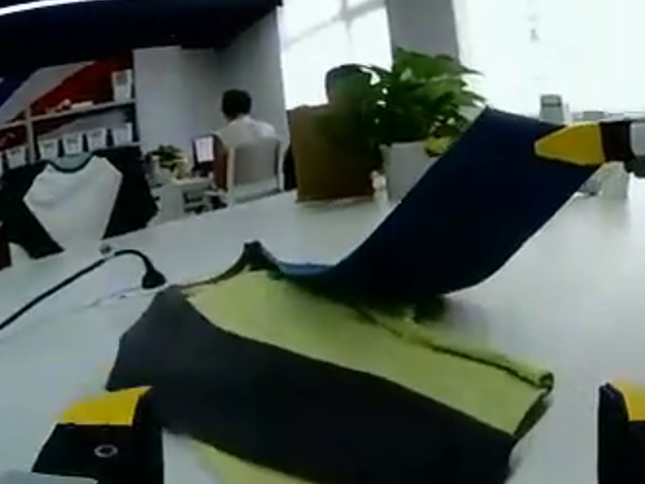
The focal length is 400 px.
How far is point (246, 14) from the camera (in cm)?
444.9
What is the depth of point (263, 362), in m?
0.277
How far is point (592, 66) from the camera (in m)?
2.033
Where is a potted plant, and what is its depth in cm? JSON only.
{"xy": [406, 112], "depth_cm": 89.8}
